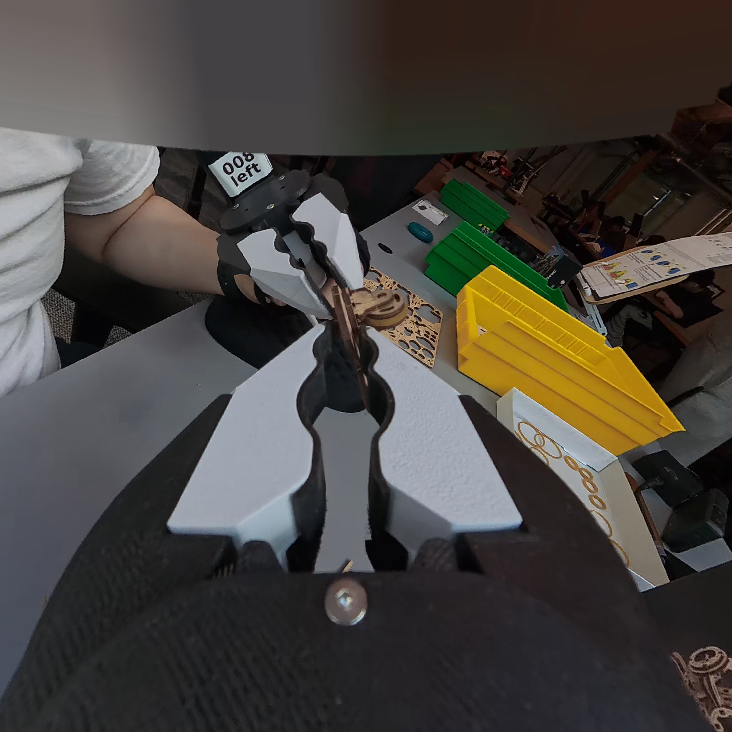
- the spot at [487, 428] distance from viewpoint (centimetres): 8.6
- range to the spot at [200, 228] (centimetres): 36.6
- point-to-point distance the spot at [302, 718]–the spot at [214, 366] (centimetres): 28.6
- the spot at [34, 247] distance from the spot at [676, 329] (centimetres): 319.7
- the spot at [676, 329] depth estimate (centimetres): 244.4
